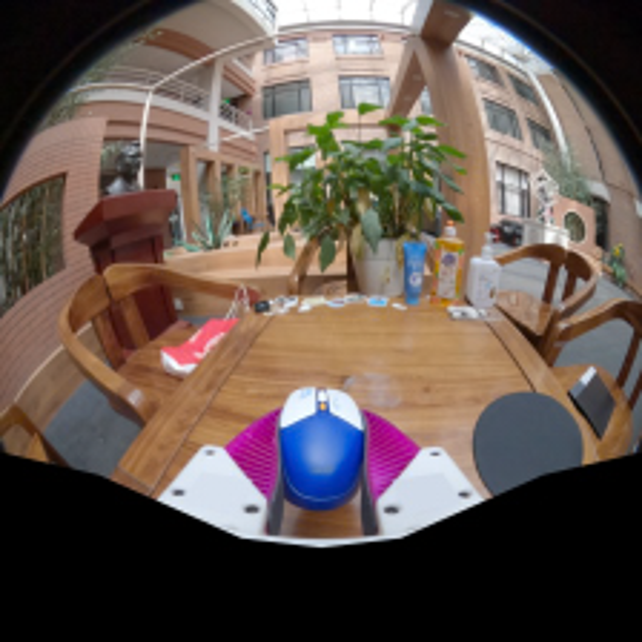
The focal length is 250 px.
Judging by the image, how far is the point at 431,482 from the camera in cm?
7.4

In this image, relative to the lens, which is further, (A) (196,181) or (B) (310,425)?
(A) (196,181)

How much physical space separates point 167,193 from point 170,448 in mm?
1681

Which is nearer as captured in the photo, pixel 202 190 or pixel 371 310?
pixel 371 310

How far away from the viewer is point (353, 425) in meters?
0.13

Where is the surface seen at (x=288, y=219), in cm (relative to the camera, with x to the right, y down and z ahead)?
(-15.6, -47.1, 110.0)

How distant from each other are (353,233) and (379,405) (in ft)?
2.58

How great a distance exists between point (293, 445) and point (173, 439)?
9.96 inches

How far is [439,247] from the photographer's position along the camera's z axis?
0.55m

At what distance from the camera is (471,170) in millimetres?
1227

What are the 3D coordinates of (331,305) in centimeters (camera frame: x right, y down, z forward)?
(2.5, -3.9, 64.9)

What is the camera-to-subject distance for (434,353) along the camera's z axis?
1.372 feet

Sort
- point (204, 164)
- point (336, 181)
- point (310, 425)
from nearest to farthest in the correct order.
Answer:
point (310, 425) < point (336, 181) < point (204, 164)

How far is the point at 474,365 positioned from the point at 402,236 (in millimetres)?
727

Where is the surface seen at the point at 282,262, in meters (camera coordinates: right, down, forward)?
(-0.309, -0.458, 1.930)

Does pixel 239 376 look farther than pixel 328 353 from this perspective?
No

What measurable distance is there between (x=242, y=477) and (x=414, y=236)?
41.49 inches

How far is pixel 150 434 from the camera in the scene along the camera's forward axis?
0.866ft

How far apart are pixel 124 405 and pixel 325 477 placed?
1.577 feet

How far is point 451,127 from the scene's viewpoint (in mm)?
1117

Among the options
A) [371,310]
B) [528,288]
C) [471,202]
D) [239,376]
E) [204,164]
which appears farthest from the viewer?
[204,164]

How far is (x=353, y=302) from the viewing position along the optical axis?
65.4 cm

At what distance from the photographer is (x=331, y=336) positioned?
50.0cm
